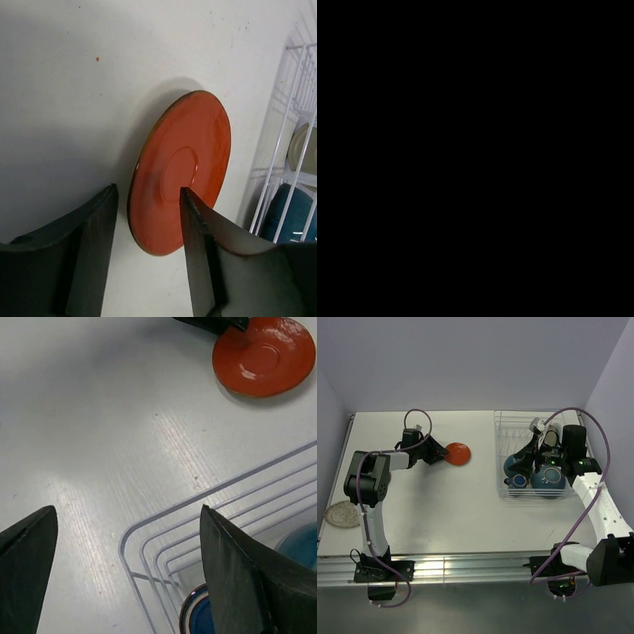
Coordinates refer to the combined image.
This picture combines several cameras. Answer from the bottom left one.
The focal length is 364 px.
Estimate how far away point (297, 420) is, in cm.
40.4
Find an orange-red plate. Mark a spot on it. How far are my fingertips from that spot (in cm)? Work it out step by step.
Where the fingertips would meet: at (126, 516), depth ≈ 14.9 cm
Orange-red plate: at (263, 355), depth ≈ 43.8 cm
Ahead = object depth − fingertip depth = 43.8 − 14.9 = 28.9 cm
Right of the fingertips ≈ 15.6 cm
Down from the fingertips ≈ -15.9 cm
Distance = √(ahead² + right² + down²) = √(28.9² + 15.6² + (-15.9)²) = 36.5 cm
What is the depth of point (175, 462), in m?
0.42
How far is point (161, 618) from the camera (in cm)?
35.8
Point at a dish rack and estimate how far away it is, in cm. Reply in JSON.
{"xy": [146, 556], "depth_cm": 38.6}
